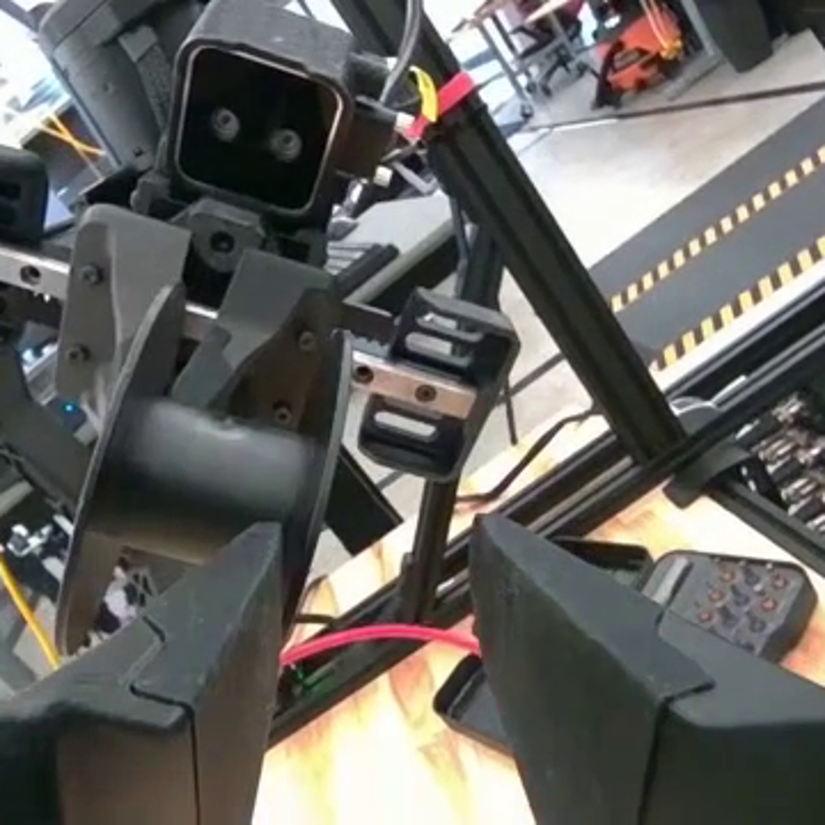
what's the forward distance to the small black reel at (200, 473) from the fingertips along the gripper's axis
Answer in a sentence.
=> Ignoring sideways offset, the small black reel at (200, 473) is ahead of the fingertips along the gripper's pointing direction by 0.6 inches.
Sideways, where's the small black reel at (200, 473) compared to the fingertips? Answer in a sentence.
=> Compared with the fingertips, the small black reel at (200, 473) sits off to the side by 1.2 inches to the left.
